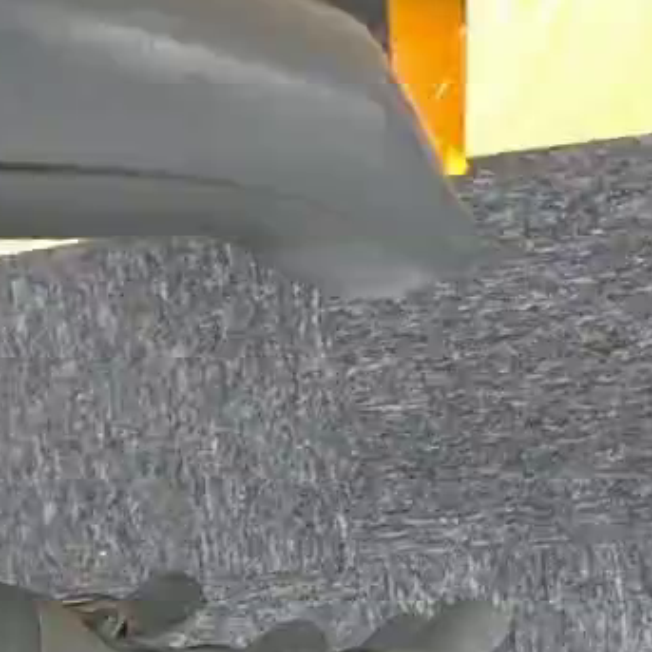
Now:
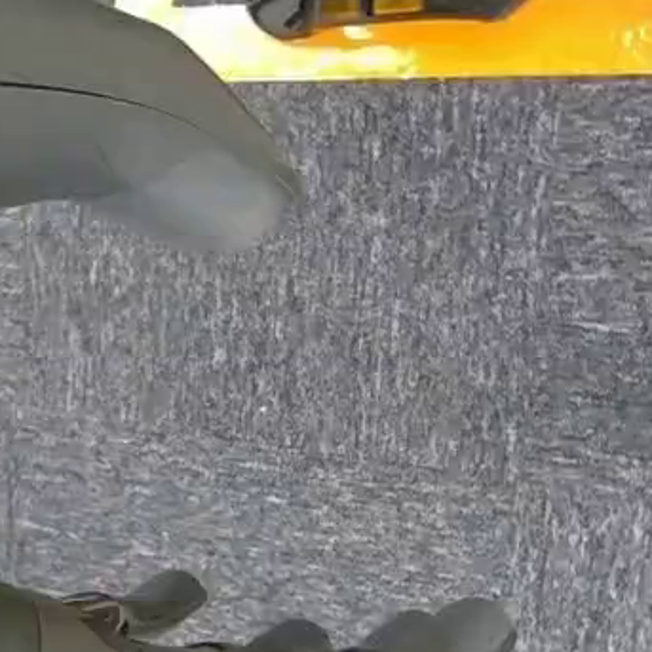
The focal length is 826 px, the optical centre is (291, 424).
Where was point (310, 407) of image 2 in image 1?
[149, 540]
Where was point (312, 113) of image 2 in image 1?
[99, 268]
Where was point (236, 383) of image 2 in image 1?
[72, 533]
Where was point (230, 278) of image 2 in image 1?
[47, 433]
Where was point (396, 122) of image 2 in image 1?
[177, 264]
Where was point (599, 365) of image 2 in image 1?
[402, 441]
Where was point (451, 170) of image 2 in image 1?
[234, 296]
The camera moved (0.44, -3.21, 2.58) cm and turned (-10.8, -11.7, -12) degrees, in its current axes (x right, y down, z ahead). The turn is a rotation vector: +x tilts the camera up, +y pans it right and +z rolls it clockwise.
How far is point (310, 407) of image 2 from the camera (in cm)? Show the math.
Same point in image 1: (149, 540)
Lens distortion: small
Corrected for the turn = (149, 540) rotated by (10.8, 11.7, 12) degrees = (314, 370)
Disparity in y = 370 - 407 = -37 px
Pixels from centre = 370 - 424 = -54 px
Depth = (focal length * move down - pixels from centre * move ahead) / disparity = (826 * (-3.21) - (-54) * 2.58) / (-37) = (-2651.46 - (-139.32)) / (-37) = -2512.14 / (-37) = 67.9 cm
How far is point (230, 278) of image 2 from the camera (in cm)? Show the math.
Same point in image 1: (47, 433)
Lens distortion: small
Corrected for the turn = (47, 433) rotated by (10.8, 11.7, 12) degrees = (238, 246)
Disparity in y = 246 - 278 = -32 px
Pixels from centre = 246 - 424 = -178 px
Depth = (focal length * move down - pixels from centre * move ahead) / disparity = (826 * (-3.21) - (-178) * 2.58) / (-32) = (-2651.46 - (-459.24)) / (-32) = -2192.22 / (-32) = 68.5 cm
